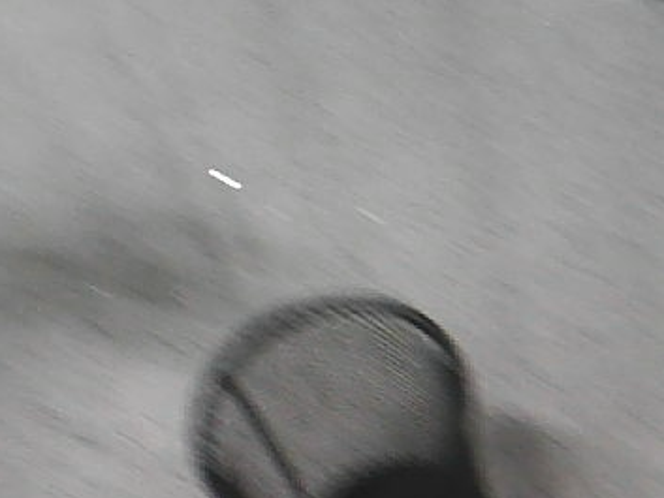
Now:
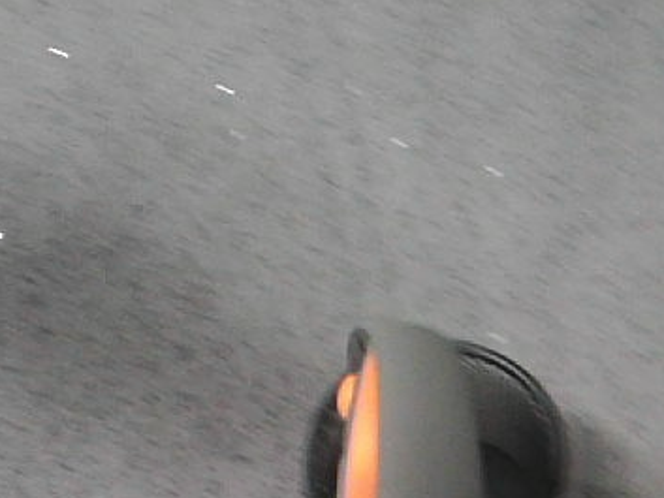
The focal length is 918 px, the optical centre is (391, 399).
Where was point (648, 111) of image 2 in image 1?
[521, 150]
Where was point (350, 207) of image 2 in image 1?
[249, 282]
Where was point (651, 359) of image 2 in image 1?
[569, 348]
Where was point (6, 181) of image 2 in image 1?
out of view
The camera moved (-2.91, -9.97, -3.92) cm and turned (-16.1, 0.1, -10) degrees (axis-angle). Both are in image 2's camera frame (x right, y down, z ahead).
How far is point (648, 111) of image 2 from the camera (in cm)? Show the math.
Match in image 1: (521, 150)
Lens distortion: small
Corrected for the turn = (521, 150) rotated by (16.1, -0.1, 10) degrees = (606, -125)
Disparity in y = -125 − 111 = -236 px
Pixels from centre = -125 − 399 = -524 px
Depth = (focal length × move down − pixels from centre × move ahead) ÷ disparity = (918 × (-9.97) − (-524) × (-3.92)) ÷ (-236) = (-9152.46 − 2054.08) ÷ (-236) = -11206.54 ÷ (-236) = 47.5 cm
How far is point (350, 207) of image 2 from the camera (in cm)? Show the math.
Match in image 1: (249, 282)
Lens distortion: small
Corrected for the turn = (249, 282) rotated by (16.1, -0.1, 10) degrees = (284, -22)
Disparity in y = -22 − 207 = -229 px
Pixels from centre = -22 − 399 = -421 px
Depth = (focal length × move down − pixels from centre × move ahead) ÷ disparity = (918 × (-9.97) − (-421) × (-3.92)) ÷ (-229) = (-9152.46 − 1650.32) ÷ (-229) = -10802.78 ÷ (-229) = 47.2 cm
